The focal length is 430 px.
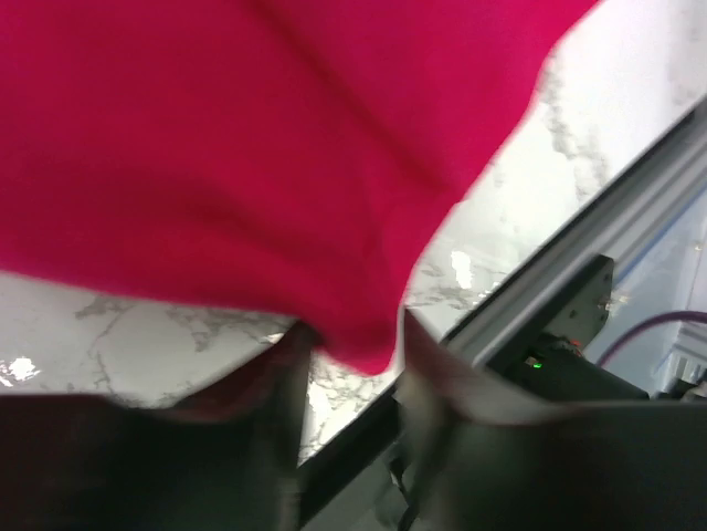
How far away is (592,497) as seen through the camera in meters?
0.034

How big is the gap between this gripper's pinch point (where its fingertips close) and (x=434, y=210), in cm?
5.3

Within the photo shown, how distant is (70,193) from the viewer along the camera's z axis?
0.094m

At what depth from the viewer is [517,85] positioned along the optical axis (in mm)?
167

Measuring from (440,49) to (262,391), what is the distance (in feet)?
0.383

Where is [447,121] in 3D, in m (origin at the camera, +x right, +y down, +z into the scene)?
(0.031, -0.050, 0.149)

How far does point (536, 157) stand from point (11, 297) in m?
0.203

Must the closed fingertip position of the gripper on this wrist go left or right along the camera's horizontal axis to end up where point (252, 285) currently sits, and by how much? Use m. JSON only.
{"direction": "left", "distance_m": 0.030}

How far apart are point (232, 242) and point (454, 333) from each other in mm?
146

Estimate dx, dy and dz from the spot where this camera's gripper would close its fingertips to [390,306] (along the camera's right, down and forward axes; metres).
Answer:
(0.013, -0.003, 0.017)

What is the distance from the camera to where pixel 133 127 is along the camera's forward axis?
96 millimetres

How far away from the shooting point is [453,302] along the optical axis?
20.7 cm

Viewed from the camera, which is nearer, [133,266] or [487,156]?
[133,266]

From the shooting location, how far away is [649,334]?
445mm

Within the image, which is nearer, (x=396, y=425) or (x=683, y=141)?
(x=396, y=425)

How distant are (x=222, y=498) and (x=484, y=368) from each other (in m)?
0.203

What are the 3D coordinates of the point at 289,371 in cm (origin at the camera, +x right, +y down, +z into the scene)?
(-1.6, 2.4, 10.1)

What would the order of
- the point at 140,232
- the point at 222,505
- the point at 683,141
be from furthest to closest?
the point at 683,141, the point at 140,232, the point at 222,505

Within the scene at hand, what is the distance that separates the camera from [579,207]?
9.86 inches

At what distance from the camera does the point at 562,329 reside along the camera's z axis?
0.890ft

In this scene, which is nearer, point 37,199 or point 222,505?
point 222,505

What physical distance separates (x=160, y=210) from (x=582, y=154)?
0.702ft

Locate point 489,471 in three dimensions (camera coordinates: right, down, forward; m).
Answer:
(0.016, 0.026, 0.054)

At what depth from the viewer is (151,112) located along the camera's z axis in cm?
9.7

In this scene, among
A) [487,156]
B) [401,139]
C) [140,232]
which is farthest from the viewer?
[487,156]

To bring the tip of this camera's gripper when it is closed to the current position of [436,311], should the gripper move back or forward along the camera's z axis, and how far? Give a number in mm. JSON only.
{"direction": "forward", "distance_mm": 51}

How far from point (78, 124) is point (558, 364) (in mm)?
241
